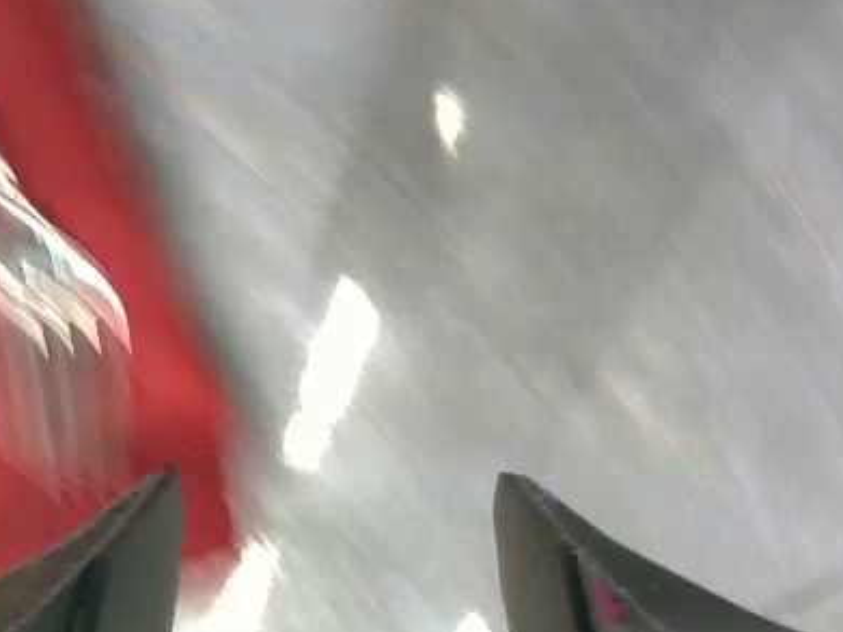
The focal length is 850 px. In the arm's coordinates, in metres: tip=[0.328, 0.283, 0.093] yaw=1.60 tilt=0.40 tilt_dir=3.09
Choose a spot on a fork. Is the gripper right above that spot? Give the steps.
Fork: pixel (48, 322)
Going straight down, the gripper lands at: (330, 314)
Offset right in the image ≈ -0.072 m
Offset up in the image ≈ 0.001 m
Image right, in the arm's axes = (cos(yaw), sin(yaw)) = (cos(1.60), sin(1.60)) = (-0.029, 1.000)
Image up, in the arm's axes = (-sin(yaw), cos(yaw)) = (-1.000, -0.029)
Move = offset right × image right + offset up × image up = -0.072 × (-0.029, 1.000) + 0.001 × (-1.000, -0.029) = (0.001, -0.072) m
Target = tip + move = (0.328, 0.283) + (0.001, -0.072) = (0.329, 0.211) m
Distance to move = √(0.001² + (-0.072)²) = 0.072 m
Lined up (within 0.02 m)? 0.072 ≥ 0.02, so no
